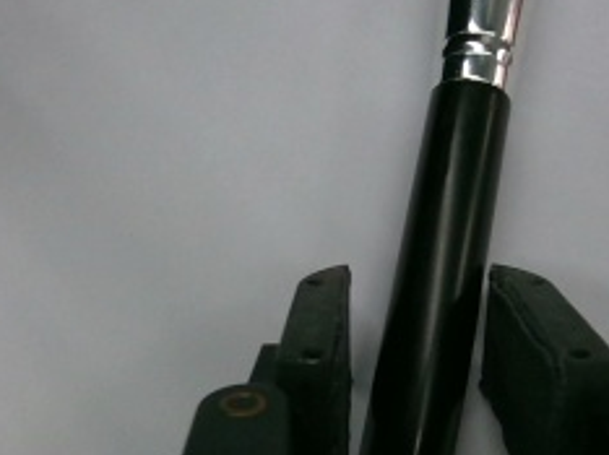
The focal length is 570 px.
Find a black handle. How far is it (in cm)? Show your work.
Location: (420, 386)
Opposite edges: (394, 287), (478, 303)
Apparent span = √((478 − 394)² + (303 − 287)²) = 86 px
Real span ≈ 1.3 cm
Depth = focal length × real span ÷ apparent span = 570 × 1.3 ÷ 86 = 8.6 cm
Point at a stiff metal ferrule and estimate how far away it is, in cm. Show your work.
Location: (480, 14)
Opposite edges: (447, 19), (519, 28)
Apparent span = √((519 − 447)² + (28 − 19)²) = 73 px
Real span ≈ 1.5 cm
Depth = focal length × real span ÷ apparent span = 570 × 1.5 ÷ 73 = 11.7 cm
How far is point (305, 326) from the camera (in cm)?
7.8
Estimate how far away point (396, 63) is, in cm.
13.1
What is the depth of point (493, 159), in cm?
10.8
